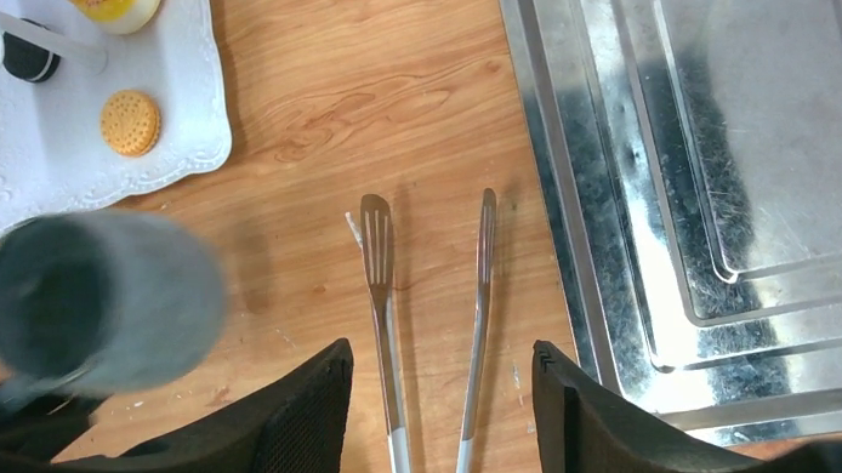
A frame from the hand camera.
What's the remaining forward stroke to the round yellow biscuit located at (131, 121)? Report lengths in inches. 10.0 in more.
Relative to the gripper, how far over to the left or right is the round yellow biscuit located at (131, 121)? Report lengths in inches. Around 9.4 in to the left.
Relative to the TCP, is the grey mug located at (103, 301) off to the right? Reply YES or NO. NO.
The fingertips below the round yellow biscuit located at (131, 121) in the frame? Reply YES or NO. YES.
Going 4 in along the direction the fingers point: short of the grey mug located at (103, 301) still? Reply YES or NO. NO.
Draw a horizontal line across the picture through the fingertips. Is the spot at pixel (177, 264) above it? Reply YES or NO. YES.
